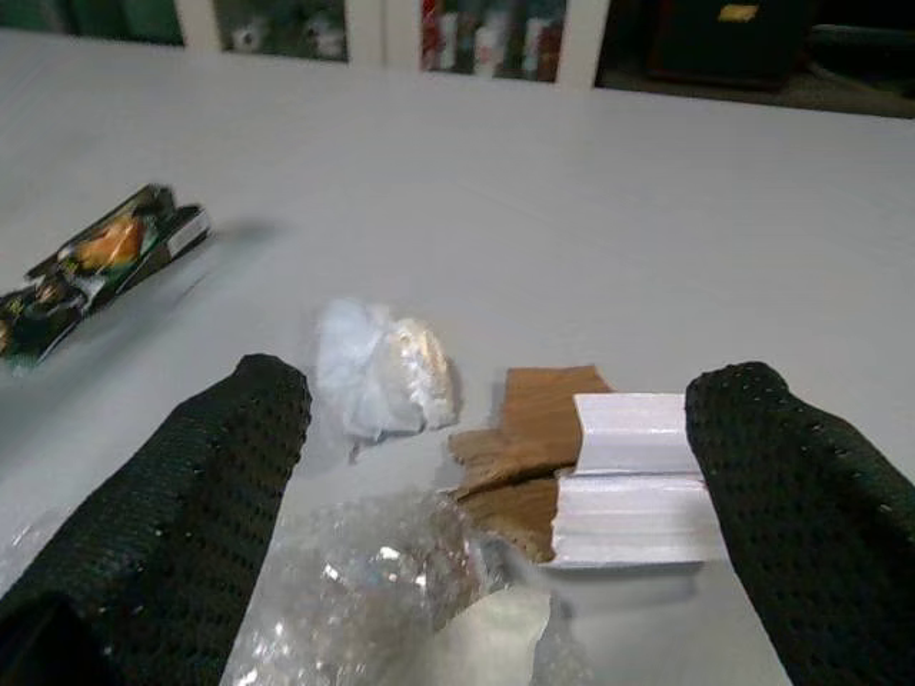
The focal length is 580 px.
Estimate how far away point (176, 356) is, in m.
0.260
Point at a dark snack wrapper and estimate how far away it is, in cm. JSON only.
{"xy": [147, 232], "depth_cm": 30.5}
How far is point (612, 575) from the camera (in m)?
0.183
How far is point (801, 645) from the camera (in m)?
0.071
